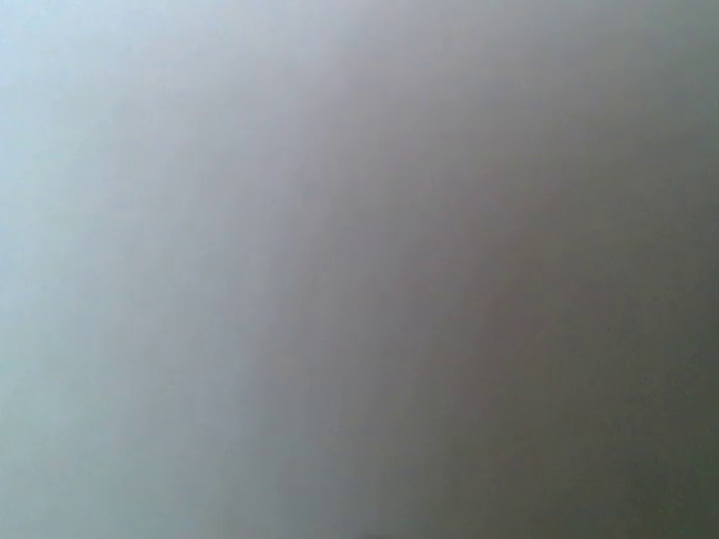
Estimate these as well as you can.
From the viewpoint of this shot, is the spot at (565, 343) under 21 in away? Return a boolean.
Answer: True
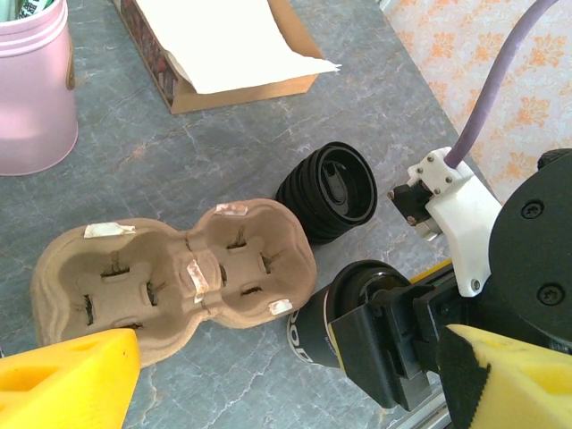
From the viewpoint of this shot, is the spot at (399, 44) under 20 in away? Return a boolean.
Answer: False
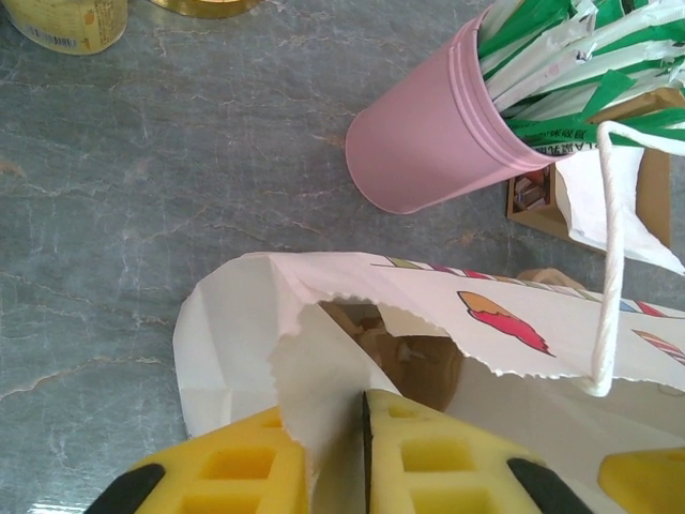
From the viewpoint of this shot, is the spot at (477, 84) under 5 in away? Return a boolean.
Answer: False
